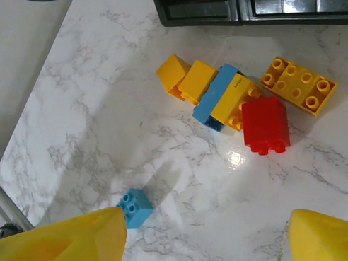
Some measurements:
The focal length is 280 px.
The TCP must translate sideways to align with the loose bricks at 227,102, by 2 centimetres to the right.
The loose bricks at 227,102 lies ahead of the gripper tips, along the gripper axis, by 18 centimetres.
